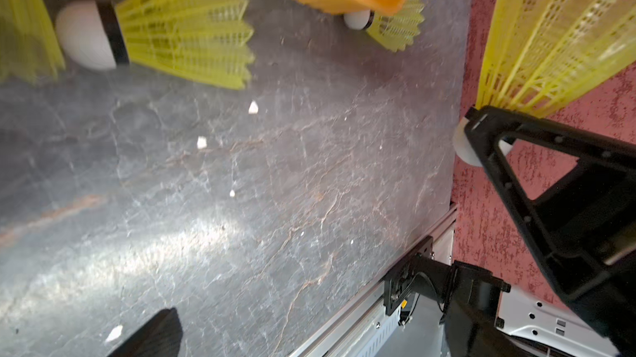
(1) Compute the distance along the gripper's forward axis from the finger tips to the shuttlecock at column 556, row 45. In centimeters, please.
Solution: The shuttlecock at column 556, row 45: 5.8cm.
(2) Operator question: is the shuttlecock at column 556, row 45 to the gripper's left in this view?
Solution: No.
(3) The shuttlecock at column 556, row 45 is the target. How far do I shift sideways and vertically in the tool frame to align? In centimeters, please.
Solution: It's 9.8cm to the right and 7.7cm up.
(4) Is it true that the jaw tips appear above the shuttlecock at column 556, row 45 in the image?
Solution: No.
